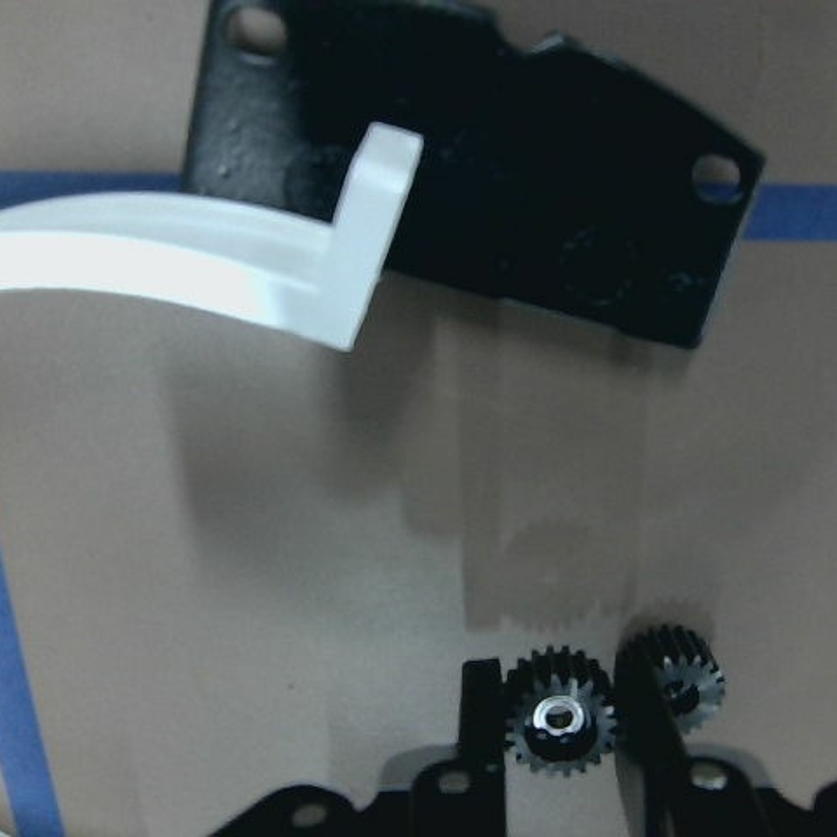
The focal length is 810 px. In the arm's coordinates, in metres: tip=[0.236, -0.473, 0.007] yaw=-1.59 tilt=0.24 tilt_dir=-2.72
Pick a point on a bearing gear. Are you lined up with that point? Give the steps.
Bearing gear: pixel (562, 728)
Where the gripper would land: (557, 711)
Offset right in the image ≈ -0.001 m
Offset up in the image ≈ 0.001 m
Image right, in the arm's axes = (cos(yaw), sin(yaw)) = (cos(-1.59), sin(-1.59)) = (-0.019, -1.000)
Image up, in the arm's axes = (-sin(yaw), cos(yaw)) = (1.000, -0.019)
Move = offset right * image right + offset up * image up = -0.001 * (-0.019, -1.000) + 0.001 * (1.000, -0.019) = (0.001, 0.001) m
Target = tip + move = (0.236, -0.473) + (0.001, 0.001) = (0.237, -0.472) m
Length of the move = sqrt(0.001^2 + 0.001^2) = 0.001 m
Lined up (within 0.02 m)? 0.001 < 0.02, so yes
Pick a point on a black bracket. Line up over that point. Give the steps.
Black bracket: pixel (569, 196)
Where the gripper would land: (557, 711)
Offset right in the image ≈ 0.002 m
Offset up in the image ≈ 0.099 m
Image right, in the arm's axes = (cos(yaw), sin(yaw)) = (cos(-1.59), sin(-1.59)) = (-0.019, -1.000)
Image up, in the arm's axes = (-sin(yaw), cos(yaw)) = (1.000, -0.019)
Move = offset right * image right + offset up * image up = 0.002 * (-0.019, -1.000) + 0.099 * (1.000, -0.019) = (0.099, -0.004) m
Target = tip + move = (0.236, -0.473) + (0.099, -0.004) = (0.335, -0.477) m
Length of the move = sqrt(0.099^2 + (-0.004)^2) = 0.099 m
Lined up before the move (within 0.02 m)? 0.099 >= 0.02, so no
